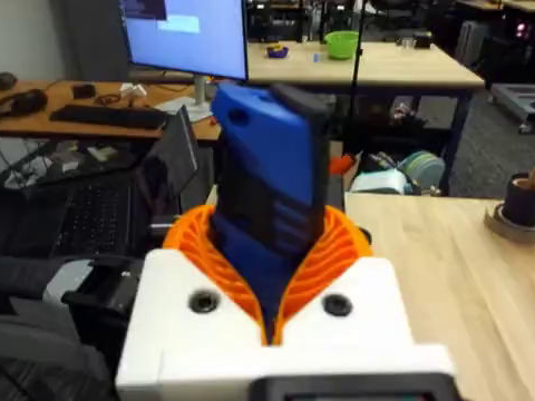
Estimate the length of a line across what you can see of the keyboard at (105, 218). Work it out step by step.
Physical span ≈ 12.9 cm
Endpoints: (64, 218), (128, 218)
Apparent span = 128 − 64 = 64 px
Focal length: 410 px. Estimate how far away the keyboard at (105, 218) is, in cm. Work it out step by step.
Distance = focal length × physical span ÷ apparent span = 410 × 12.9 ÷ 64 = 82.6 cm
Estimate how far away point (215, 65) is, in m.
1.537
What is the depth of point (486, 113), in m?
4.148
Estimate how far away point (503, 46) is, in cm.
444.0
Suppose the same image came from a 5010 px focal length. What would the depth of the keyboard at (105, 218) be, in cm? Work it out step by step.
Distance = focal length × physical span ÷ apparent span = 5010 × 12.9 ÷ 64 = 1009.8 cm
